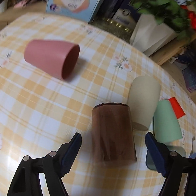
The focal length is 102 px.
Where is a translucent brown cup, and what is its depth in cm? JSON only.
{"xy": [112, 133], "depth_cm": 13.3}
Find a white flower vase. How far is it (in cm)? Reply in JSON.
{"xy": [151, 34], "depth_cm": 28.7}
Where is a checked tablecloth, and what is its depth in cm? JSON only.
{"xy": [31, 101], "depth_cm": 14.2}
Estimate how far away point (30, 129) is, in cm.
12.8
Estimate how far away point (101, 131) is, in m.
0.14
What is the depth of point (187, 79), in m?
0.57
